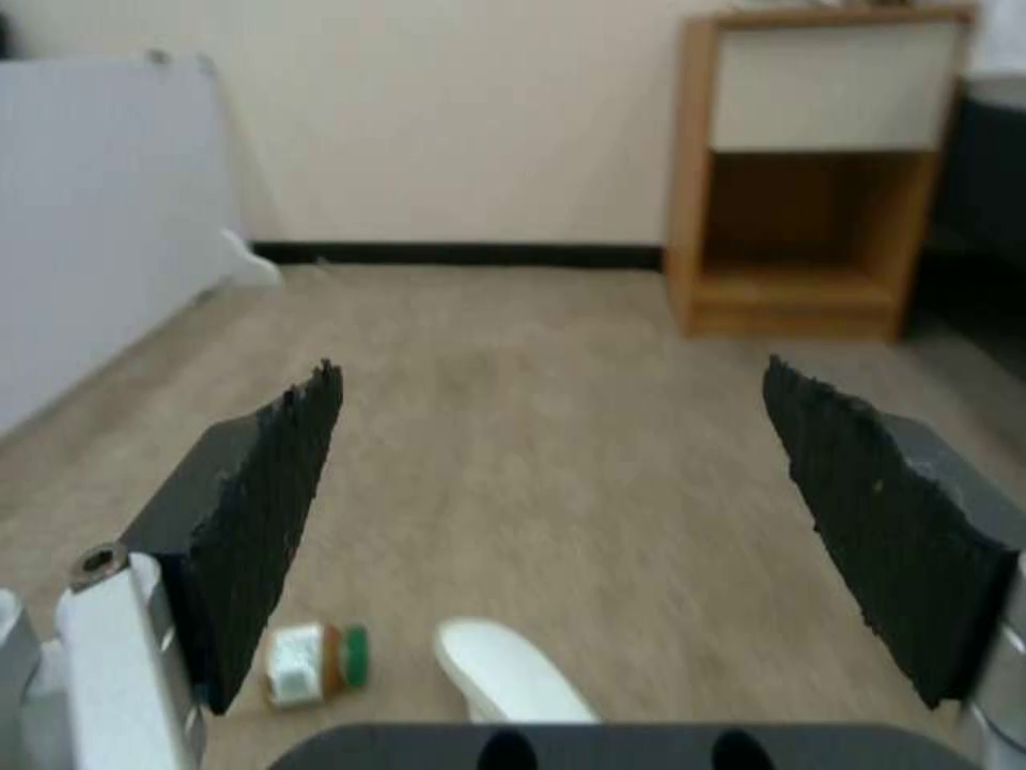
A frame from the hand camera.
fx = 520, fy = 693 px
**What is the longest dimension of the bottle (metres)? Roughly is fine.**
~0.09 m.

